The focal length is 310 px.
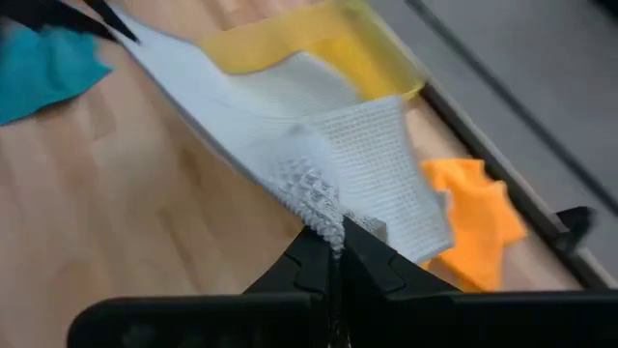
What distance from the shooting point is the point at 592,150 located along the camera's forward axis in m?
1.57

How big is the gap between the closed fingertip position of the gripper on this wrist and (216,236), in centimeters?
29.8

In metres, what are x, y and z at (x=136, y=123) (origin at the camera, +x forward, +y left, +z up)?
(0.423, 0.232, 0.068)

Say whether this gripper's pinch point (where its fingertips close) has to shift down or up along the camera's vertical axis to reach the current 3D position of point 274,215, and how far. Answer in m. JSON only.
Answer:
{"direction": "down", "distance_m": 0.033}

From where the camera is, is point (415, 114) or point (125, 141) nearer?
point (125, 141)

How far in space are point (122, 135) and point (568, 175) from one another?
6.034 feet

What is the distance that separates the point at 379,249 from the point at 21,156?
0.49 meters

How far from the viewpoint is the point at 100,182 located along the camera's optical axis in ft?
1.27

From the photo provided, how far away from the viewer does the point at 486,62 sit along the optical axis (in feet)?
5.61

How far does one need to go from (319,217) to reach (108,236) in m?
0.37

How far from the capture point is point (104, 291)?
1.118ft

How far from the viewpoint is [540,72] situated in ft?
5.69

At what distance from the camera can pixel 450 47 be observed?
5.629 ft

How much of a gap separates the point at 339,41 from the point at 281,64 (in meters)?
0.11

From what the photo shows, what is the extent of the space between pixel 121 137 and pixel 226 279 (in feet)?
0.77

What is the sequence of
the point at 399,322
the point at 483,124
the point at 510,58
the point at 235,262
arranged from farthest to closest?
the point at 510,58 → the point at 483,124 → the point at 235,262 → the point at 399,322

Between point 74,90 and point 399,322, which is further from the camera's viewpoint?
point 74,90

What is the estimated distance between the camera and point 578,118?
163.9 centimetres

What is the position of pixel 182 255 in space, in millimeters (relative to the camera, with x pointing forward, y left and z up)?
(363, 147, -95)

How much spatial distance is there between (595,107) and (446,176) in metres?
1.92

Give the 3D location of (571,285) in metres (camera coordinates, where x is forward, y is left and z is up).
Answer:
(0.394, -0.332, -0.142)

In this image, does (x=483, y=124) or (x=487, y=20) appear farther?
(x=487, y=20)

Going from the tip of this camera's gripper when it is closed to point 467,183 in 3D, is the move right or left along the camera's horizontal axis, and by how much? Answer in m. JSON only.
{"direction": "right", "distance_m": 0.189}

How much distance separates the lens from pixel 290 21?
0.50 meters

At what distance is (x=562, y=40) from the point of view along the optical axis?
6.083 ft

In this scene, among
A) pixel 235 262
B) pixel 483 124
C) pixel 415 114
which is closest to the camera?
pixel 235 262

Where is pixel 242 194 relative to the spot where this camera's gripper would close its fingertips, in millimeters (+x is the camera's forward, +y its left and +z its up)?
(290, 94, -8)
